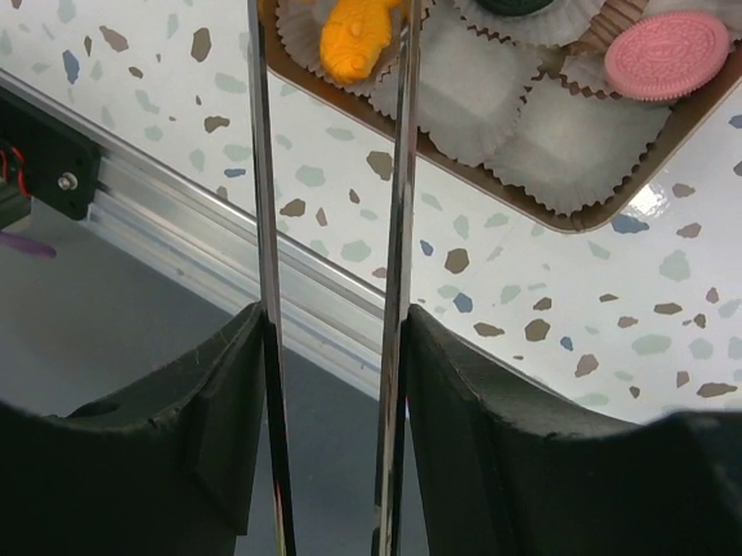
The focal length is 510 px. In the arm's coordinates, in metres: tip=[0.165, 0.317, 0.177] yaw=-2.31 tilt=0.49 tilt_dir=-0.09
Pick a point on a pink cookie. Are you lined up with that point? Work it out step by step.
Pink cookie: pixel (669, 54)
Going straight down, the gripper lands at: (428, 155)
Gap right in the image ~ 0.099 m
Gap up in the image ~ 0.062 m
Image right, in the arm's axes = (cos(yaw), sin(yaw)) = (cos(-2.31), sin(-2.31)) = (-0.674, -0.739)
Image up, in the arm's axes = (-sin(yaw), cos(yaw)) = (0.739, -0.674)
Move = gap right * image right + gap up * image up = 0.099 * (-0.674, -0.739) + 0.062 * (0.739, -0.674) = (-0.021, -0.115) m
Goal = tip + move = (0.165, 0.317) + (-0.021, -0.115) = (0.144, 0.202) m
Length of the move = sqrt((-0.021)**2 + (-0.115)**2) = 0.117 m
Lined up (within 0.02 m)? 0.117 >= 0.02, so no
